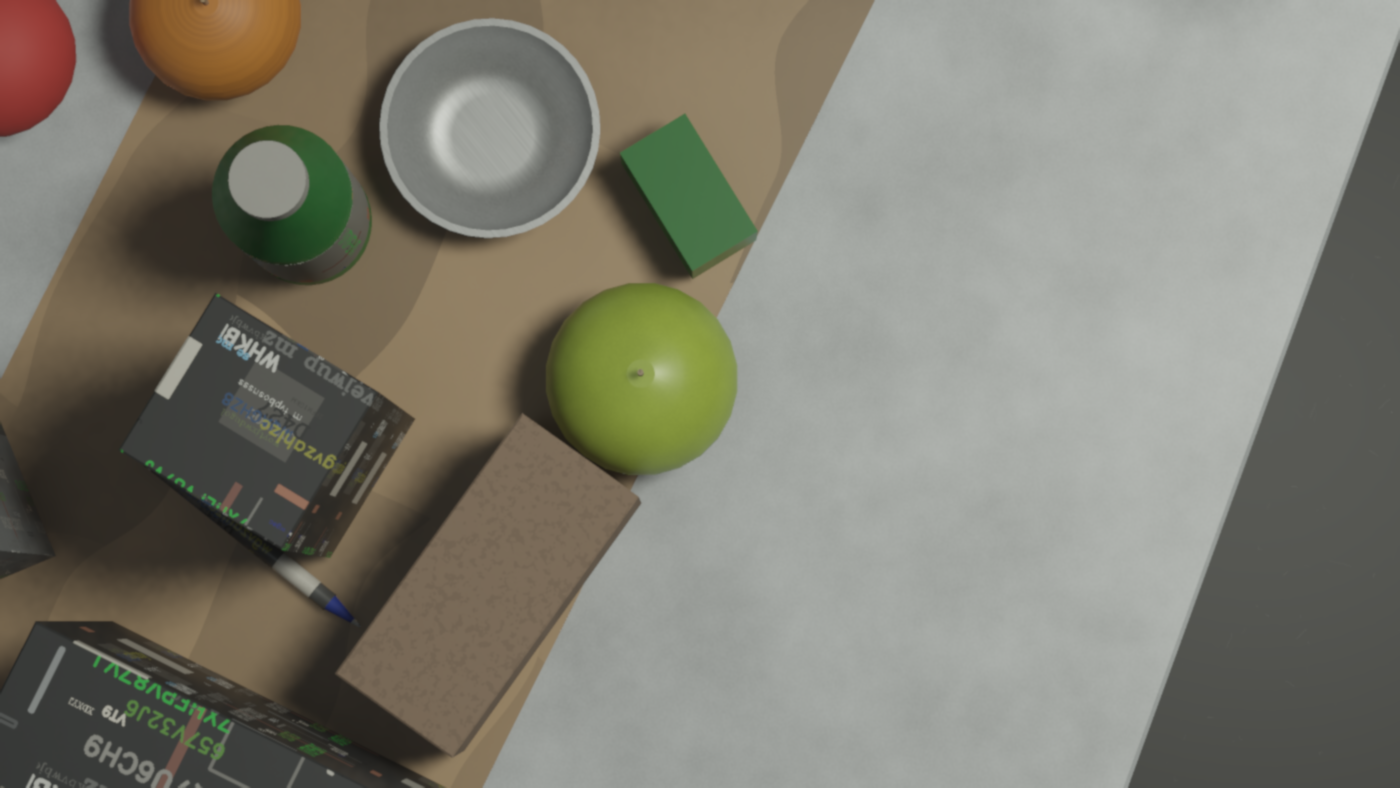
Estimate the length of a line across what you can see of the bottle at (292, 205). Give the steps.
Physical size: about 5.3 cm
Edge pixels: (245, 253), (340, 158)
Size in pixels = sqrt((340 - 245)^2 + (253 - 158)^2) = 134 px
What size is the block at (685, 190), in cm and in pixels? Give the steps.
Physical size: about 6.1 cm
Edge pixels: (651, 134), (726, 257)
Size in pixels = sqrt((726 - 651)^2 + (257 - 134)^2) = 144 px
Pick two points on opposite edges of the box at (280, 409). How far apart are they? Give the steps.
Physical size: about 6.9 cm
Edge pixels: (219, 511), (315, 354)
Size in pixels = sqrt((315 - 219)^2 + (511 - 354)^2) = 184 px
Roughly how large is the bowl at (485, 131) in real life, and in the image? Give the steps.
Physical size: about 9.3 cm
Edge pixels: (412, 205), (567, 50)
Size in pixels = sqrt((567 - 412)^2 + (205 - 50)^2) = 219 px
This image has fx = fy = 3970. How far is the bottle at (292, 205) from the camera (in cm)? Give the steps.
Depth = focal length * physical size / size in pixels = 3970 * 5.3 / 134 = 157.0 cm
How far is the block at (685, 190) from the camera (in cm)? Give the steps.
Depth = focal length * physical size / size in pixels = 3970 * 6.1 / 144 = 168.2 cm
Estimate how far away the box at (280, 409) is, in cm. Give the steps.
Depth = focal length * physical size / size in pixels = 3970 * 6.9 / 184 = 148.9 cm
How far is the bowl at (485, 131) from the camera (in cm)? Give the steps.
Depth = focal length * physical size / size in pixels = 3970 * 9.3 / 219 = 168.6 cm
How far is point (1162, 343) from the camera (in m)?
1.71
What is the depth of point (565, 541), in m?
1.61
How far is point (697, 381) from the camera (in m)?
1.64
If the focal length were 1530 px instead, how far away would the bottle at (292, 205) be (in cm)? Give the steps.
Depth = focal length * physical size / size in pixels = 1530 * 5.3 / 134 = 60.5 cm
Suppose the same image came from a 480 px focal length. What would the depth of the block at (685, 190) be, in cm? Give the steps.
Depth = focal length * physical size / size in pixels = 480 * 6.1 / 144 = 20.3 cm
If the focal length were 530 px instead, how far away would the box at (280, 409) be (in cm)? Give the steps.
Depth = focal length * physical size / size in pixels = 530 * 6.9 / 184 = 19.9 cm
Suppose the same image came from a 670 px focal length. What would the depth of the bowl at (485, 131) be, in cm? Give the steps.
Depth = focal length * physical size / size in pixels = 670 * 9.3 / 219 = 28.5 cm
